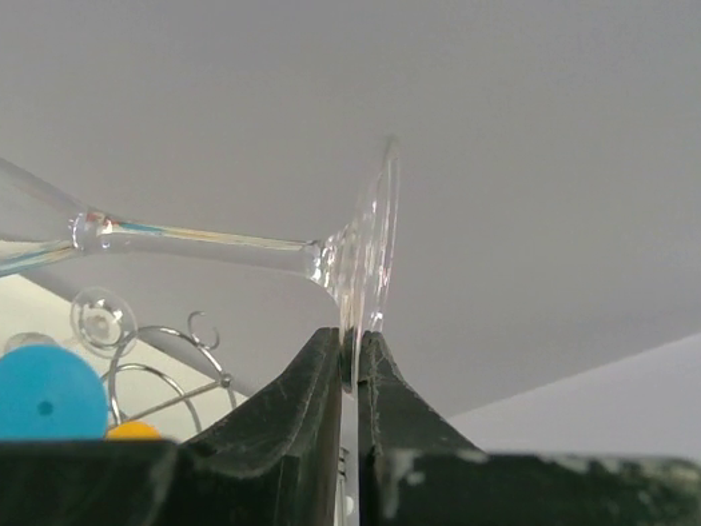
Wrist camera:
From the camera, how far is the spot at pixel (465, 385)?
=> The spot at pixel (465, 385) sits about 1.058 metres away.
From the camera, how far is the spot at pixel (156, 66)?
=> The spot at pixel (156, 66) sits about 0.554 metres away.
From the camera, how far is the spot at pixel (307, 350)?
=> The spot at pixel (307, 350) sits about 0.125 metres away.
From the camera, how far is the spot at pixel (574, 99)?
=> The spot at pixel (574, 99) sits about 0.597 metres away.
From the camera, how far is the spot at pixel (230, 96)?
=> The spot at pixel (230, 96) sits about 0.582 metres away.
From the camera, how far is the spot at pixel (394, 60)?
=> The spot at pixel (394, 60) sits about 0.557 metres away.
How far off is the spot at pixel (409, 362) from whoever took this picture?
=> 0.987 metres from the camera.
